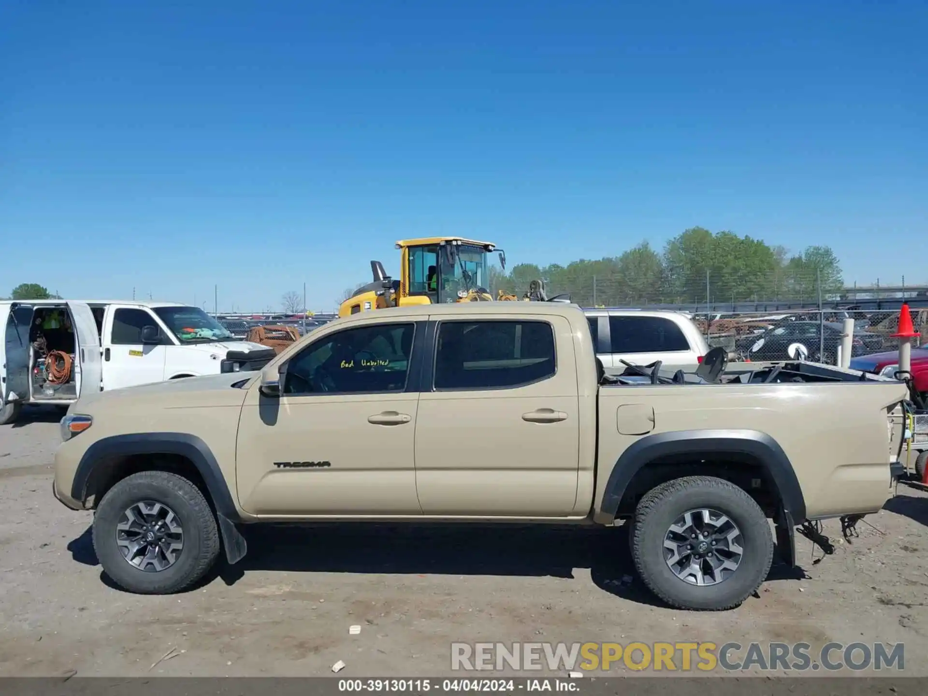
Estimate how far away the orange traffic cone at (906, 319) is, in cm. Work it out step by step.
Edges: (904, 302), (904, 339)
Actual size ≈ 34.4 cm
Size in pixels = 339 − 302 = 37 px
Focal length ≈ 710 px
Depth = focal length × actual size / size in pixels = 710 × 34.4 / 37 = 660.1 cm
